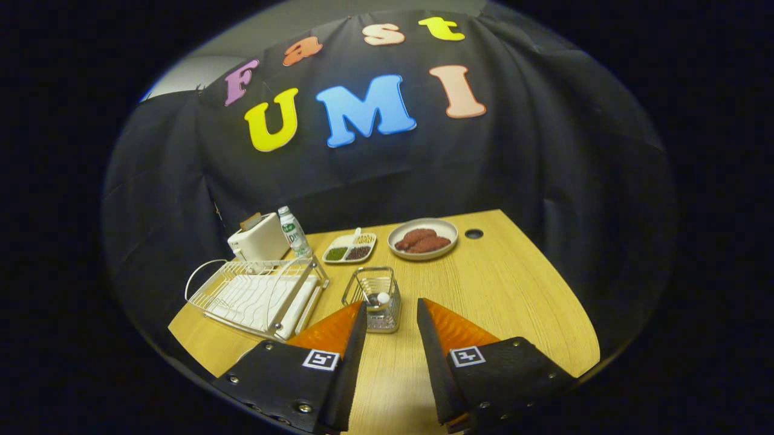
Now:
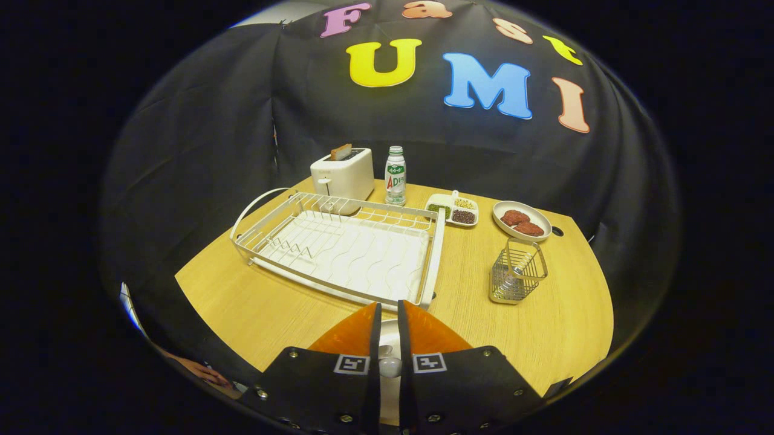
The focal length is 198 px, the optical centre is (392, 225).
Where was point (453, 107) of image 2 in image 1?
[337, 147]
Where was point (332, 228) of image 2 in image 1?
[250, 285]
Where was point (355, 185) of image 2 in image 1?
[263, 248]
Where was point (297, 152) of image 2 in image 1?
[238, 221]
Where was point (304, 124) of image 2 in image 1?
[234, 196]
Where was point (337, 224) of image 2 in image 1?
[253, 282]
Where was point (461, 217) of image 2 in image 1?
[355, 253]
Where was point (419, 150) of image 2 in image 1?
[323, 199]
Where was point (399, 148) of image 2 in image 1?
[285, 209]
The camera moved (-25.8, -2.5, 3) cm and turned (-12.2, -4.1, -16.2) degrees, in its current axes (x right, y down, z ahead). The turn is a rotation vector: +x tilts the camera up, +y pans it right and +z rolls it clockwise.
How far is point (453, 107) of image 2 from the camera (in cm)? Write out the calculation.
Match in image 1: (337, 147)
Lens distortion: too large to triangulate
Depth by eye: about 55.9 cm
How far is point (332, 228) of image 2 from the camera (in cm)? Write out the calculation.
Match in image 1: (250, 285)
Lens distortion: too large to triangulate
Depth by eye: about 47.4 cm
